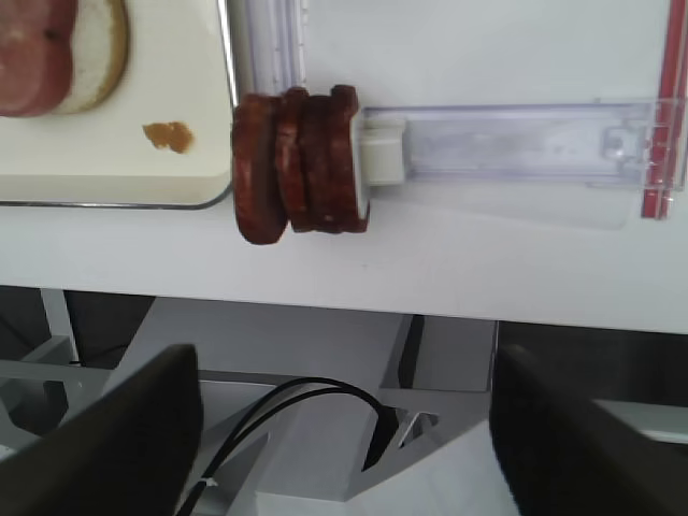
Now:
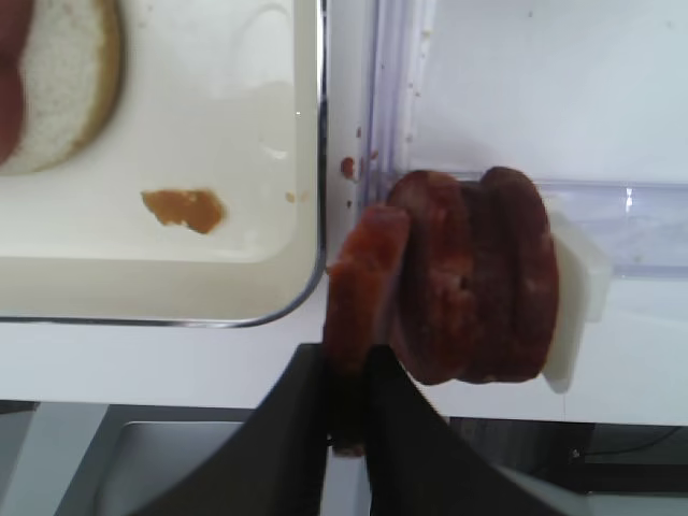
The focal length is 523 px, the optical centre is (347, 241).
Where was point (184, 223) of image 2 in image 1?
[168, 146]
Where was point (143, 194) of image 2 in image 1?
[143, 126]
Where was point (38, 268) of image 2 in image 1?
[83, 179]
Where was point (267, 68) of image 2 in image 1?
[210, 38]
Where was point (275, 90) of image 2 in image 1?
[216, 52]
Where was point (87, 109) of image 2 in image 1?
[105, 66]
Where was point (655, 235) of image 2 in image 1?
[486, 147]
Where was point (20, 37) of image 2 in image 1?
[69, 23]
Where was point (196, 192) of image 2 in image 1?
[173, 123]
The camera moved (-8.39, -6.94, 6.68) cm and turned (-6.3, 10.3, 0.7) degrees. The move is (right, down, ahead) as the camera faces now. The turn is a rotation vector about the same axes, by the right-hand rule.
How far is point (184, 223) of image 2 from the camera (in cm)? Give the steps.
In image 1: (168, 146)
Lens distortion: small
Without the rotation = (168, 146) rotated by (6.3, -10.3, -0.7) degrees = (46, 77)
Disparity in y = 77 − 223 = -146 px
Pixels from centre = 77 − 241 = -164 px
Depth = (focal length × move down − pixels from centre × move ahead) / disparity = (523 × (-6.94) − (-164) × 6.68) / (-146) = (-3629.62 − (-1095.52)) / (-146) = -2534.1 / (-146) = 17.4 cm
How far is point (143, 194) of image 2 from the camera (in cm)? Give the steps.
In image 1: (143, 126)
Lens distortion: small
Without the rotation = (143, 126) rotated by (6.3, -10.3, -0.7) degrees = (14, 53)
Disparity in y = 53 − 194 = -141 px
Pixels from centre = 53 − 241 = -188 px
Depth = (focal length × move down − pixels from centre × move ahead) / disparity = (523 × (-6.94) − (-188) × 6.68) / (-141) = (-3629.62 − (-1255.84)) / (-141) = -2373.78 / (-141) = 16.8 cm
